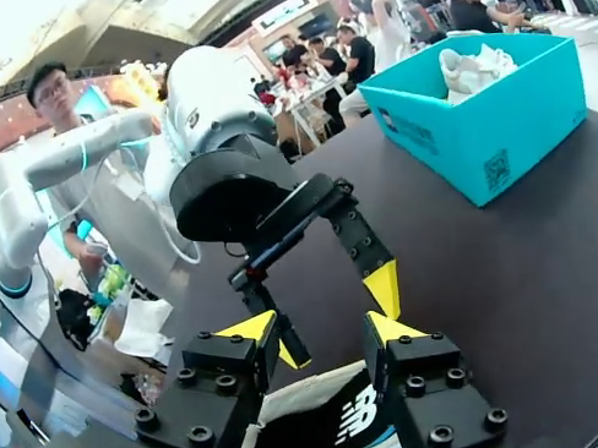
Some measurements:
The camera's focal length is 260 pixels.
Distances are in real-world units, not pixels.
the spot at pixel (471, 231)–the spot at pixel (402, 89) distance - 41.1 cm
the spot at pixel (402, 89) range from camera - 50.8 cm
the spot at pixel (330, 375) or the spot at pixel (471, 231) farther away - the spot at pixel (471, 231)
camera range to the spot at pixel (485, 234) - 24.0 cm
spatial distance the spot at pixel (485, 234) to the spot at pixel (330, 375) - 23.0 cm
